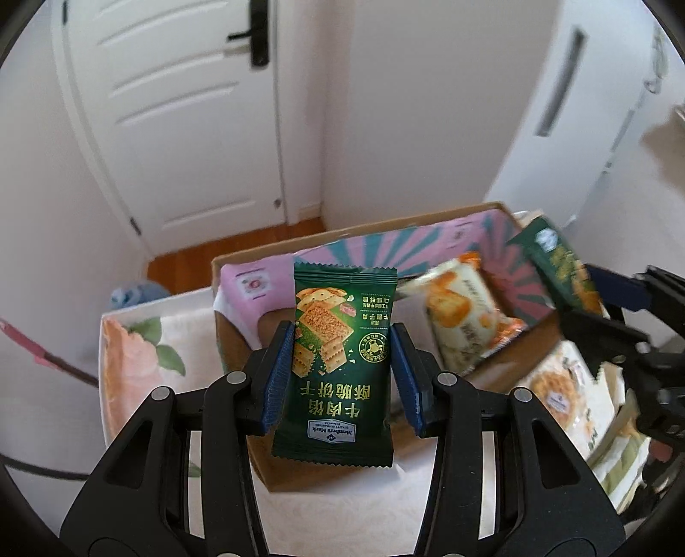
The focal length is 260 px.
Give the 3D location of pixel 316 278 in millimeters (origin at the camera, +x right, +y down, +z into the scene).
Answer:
(-13, 8, 125)

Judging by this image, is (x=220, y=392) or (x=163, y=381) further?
(x=163, y=381)

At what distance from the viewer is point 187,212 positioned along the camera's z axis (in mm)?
1048

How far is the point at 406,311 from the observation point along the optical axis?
0.238m

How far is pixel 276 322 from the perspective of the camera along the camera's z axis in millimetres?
260

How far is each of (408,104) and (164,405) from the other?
58.4 cm

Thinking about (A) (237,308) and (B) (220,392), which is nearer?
(B) (220,392)

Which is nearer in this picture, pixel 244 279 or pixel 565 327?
pixel 565 327

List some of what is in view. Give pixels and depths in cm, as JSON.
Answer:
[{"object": "green cracker packet", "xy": [338, 364], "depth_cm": 10.4}, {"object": "floral cloth", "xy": [137, 355], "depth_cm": 22.4}, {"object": "cardboard box", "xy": [299, 476], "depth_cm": 11.3}]

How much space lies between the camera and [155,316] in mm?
242

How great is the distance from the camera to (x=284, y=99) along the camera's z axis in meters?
0.830

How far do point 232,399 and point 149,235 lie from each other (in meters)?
1.342

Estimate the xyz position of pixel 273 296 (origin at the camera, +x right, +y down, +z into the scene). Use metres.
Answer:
(-0.066, 0.033, 0.245)

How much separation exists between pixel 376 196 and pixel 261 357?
70.5cm

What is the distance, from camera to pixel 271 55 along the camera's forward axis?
2.194 feet

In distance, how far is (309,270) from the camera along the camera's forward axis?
12.7 centimetres

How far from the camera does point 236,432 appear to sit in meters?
0.052

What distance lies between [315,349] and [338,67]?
910mm
